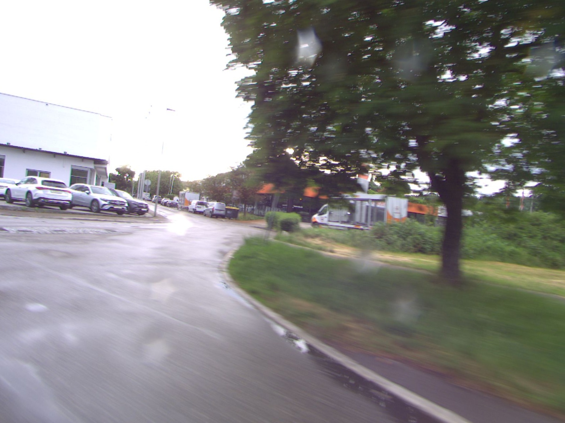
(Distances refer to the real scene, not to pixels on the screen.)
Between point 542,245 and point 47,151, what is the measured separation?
51728mm

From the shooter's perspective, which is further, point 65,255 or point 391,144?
point 65,255

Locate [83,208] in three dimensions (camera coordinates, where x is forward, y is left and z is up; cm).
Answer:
(2161, 1225, 18)

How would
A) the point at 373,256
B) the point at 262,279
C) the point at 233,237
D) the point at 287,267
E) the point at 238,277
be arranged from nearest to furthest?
the point at 262,279 → the point at 238,277 → the point at 287,267 → the point at 373,256 → the point at 233,237

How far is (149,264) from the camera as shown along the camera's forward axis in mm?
8184

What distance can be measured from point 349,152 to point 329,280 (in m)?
3.42

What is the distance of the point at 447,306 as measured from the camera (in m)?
5.71

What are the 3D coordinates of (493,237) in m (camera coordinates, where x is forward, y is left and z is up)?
(23.88, -14.57, -1.72)

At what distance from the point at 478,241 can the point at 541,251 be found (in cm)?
461

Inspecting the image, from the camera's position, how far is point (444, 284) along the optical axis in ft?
25.7

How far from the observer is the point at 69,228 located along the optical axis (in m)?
13.9

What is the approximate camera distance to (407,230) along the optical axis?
20.9m

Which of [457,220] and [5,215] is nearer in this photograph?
[457,220]

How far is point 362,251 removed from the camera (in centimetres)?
1726

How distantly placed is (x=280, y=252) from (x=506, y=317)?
253 inches

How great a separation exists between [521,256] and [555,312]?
18423mm

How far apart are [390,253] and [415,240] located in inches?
93.4

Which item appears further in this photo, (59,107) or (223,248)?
(59,107)

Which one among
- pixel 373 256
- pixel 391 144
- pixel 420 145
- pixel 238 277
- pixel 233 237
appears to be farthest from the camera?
pixel 233 237

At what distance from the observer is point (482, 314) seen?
17.9 feet

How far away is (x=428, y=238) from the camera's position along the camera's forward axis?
67.4ft

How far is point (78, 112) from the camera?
44.9m

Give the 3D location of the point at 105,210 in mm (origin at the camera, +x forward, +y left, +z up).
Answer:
(20755, 10459, 46)
